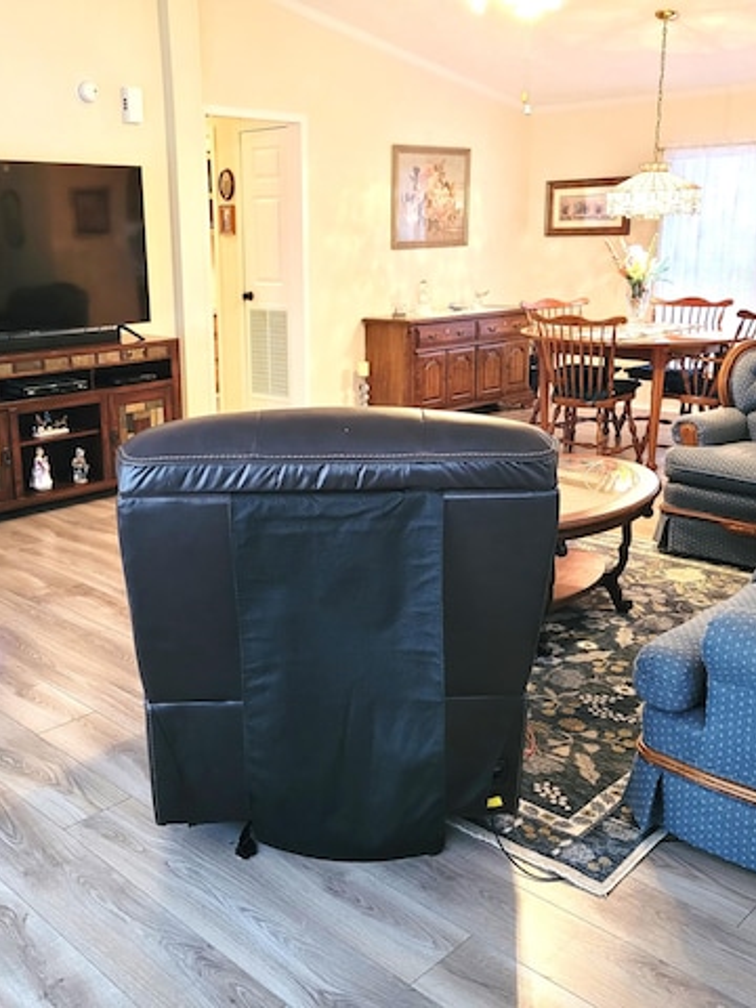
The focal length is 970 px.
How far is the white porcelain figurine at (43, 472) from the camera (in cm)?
522.3
